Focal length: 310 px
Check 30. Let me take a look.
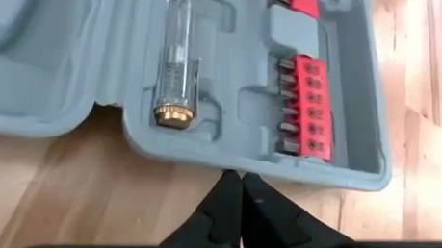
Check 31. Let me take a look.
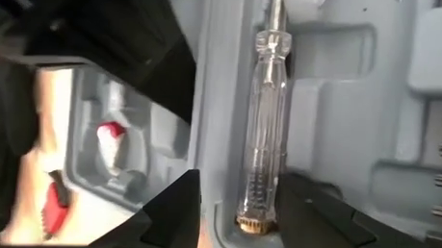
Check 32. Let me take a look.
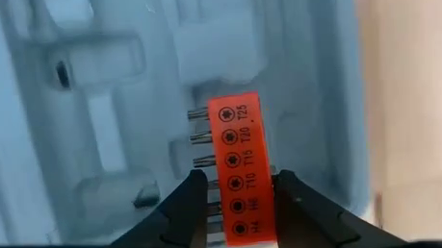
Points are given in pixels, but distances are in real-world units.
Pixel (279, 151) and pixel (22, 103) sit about 9.9 cm from each other.
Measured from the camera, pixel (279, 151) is 13.2 cm away.
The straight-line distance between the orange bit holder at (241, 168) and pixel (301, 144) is 4.4 cm.
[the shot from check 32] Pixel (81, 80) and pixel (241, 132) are 6.5 cm apart.
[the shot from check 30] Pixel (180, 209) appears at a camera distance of 12.7 cm.
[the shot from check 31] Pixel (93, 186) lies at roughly 18.2 cm from the camera.
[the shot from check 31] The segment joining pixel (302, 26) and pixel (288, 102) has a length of 2.5 cm.
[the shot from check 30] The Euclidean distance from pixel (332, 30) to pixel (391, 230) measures 12.7 cm.
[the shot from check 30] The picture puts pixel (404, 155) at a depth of 20.7 cm.
